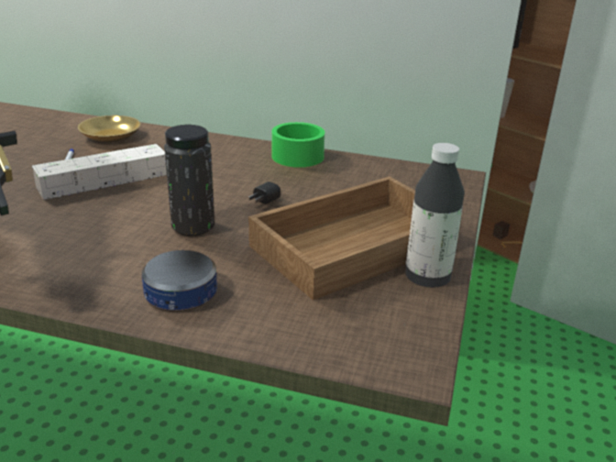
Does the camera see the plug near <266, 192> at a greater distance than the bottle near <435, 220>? yes
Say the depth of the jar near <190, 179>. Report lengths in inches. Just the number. 32.8
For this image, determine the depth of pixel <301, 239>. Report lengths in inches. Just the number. 34.4
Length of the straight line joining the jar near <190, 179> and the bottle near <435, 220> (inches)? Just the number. 12.6
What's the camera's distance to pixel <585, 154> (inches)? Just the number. 60.1
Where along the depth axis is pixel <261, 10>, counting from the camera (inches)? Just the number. 53.0
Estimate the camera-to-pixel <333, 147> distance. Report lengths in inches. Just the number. 56.8
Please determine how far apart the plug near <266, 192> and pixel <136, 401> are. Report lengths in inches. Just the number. 29.2
